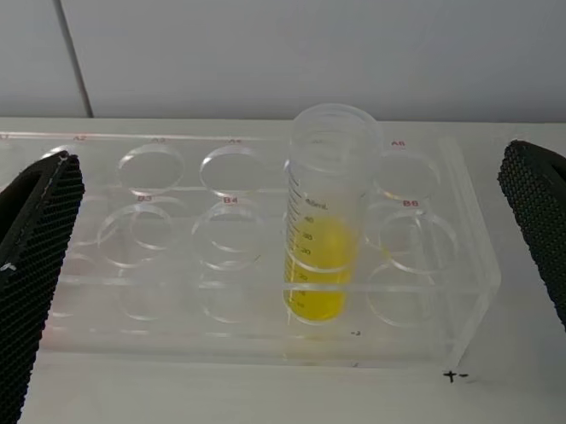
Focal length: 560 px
The breadth of the yellow tube is about 26 millimeters.
In this image, the depth of the yellow tube is roughly 202 millimeters.
